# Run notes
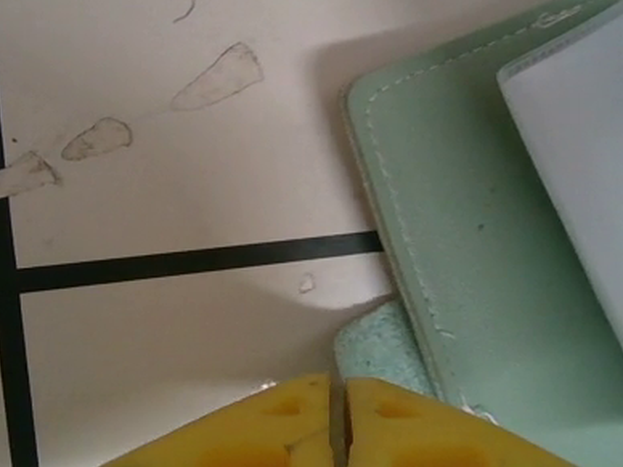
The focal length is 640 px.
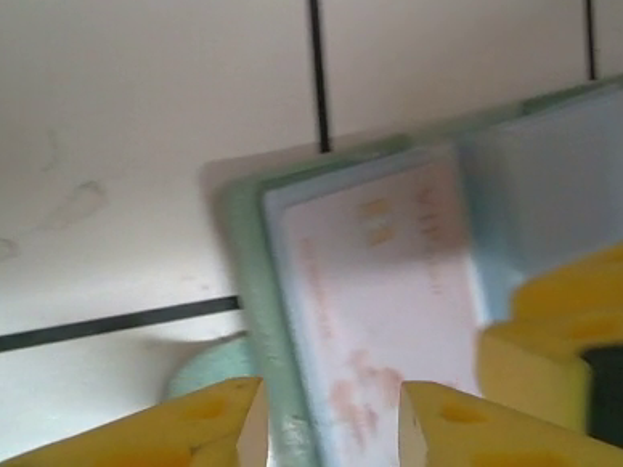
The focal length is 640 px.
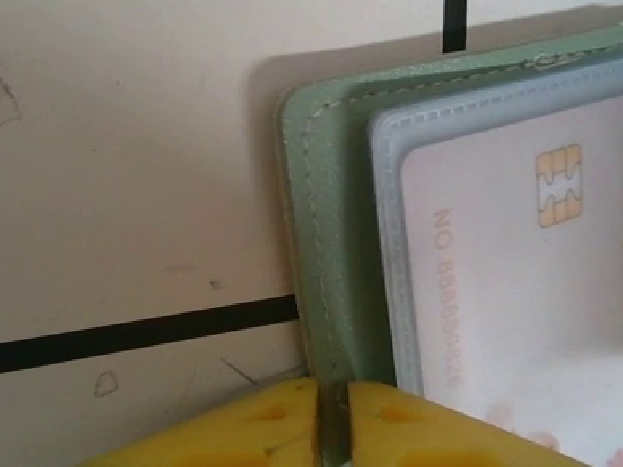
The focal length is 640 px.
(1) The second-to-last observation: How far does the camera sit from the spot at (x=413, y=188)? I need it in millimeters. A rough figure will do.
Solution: around 185 millimeters
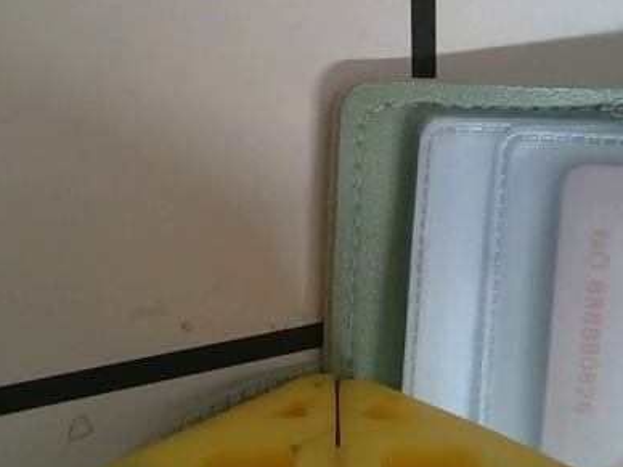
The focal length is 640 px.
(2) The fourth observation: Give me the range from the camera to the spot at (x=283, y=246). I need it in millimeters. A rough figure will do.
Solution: around 89 millimeters
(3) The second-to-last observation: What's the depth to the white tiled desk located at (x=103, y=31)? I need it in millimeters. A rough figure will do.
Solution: around 73 millimeters
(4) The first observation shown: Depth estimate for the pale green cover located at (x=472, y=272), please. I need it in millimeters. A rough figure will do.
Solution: around 121 millimeters
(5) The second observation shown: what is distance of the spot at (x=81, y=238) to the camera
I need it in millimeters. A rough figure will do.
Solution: around 153 millimeters
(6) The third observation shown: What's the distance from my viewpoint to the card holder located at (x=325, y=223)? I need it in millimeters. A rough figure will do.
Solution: around 85 millimeters
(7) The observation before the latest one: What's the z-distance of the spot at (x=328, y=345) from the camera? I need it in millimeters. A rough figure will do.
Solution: around 91 millimeters
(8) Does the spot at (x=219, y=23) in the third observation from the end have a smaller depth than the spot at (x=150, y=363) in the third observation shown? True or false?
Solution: false
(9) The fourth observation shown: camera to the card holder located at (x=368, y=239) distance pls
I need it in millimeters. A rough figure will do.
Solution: around 90 millimeters
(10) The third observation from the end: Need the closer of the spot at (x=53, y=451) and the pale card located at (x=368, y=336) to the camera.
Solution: the spot at (x=53, y=451)
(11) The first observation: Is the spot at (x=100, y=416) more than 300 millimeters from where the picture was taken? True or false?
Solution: false
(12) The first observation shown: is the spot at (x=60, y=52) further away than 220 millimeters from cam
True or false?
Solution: false
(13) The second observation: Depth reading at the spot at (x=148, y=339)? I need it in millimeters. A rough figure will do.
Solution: around 162 millimeters
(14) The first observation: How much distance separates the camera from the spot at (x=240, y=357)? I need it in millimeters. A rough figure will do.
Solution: around 112 millimeters
